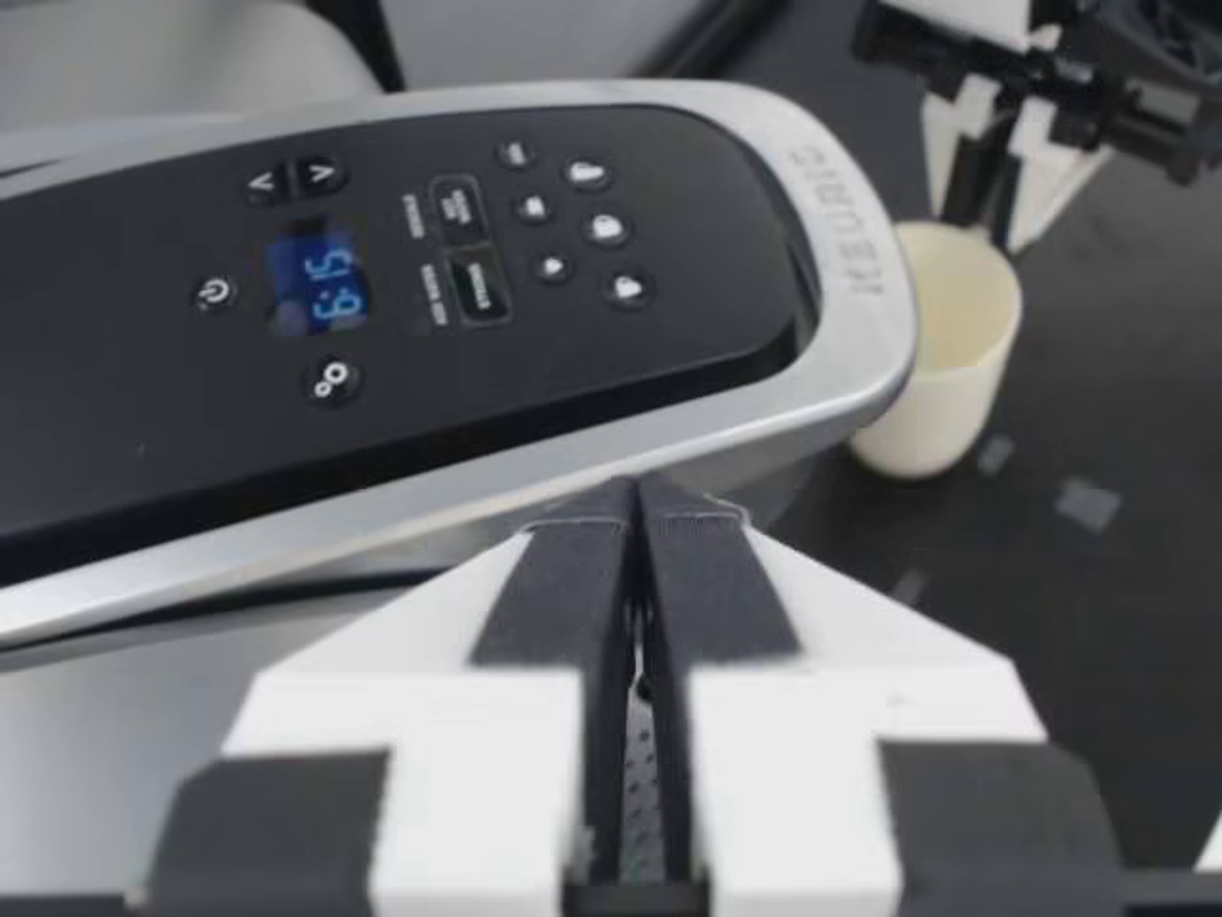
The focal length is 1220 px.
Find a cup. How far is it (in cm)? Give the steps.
Position in the image: (969, 295)
Edges: (913, 477), (969, 229)
Size in pixels = √((969 - 913)² + (477 - 229)²) = 254 px
Actual size ≈ 11.1 cm
Depth = focal length × actual size / size in pixels = 1220 × 11.1 / 254 = 53.3 cm
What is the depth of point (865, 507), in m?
0.556
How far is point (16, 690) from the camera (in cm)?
20.2
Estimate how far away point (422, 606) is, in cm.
8.1
